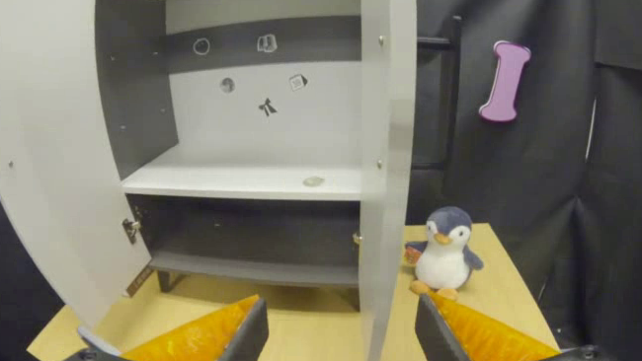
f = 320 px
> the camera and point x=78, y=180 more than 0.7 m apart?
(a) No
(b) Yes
a
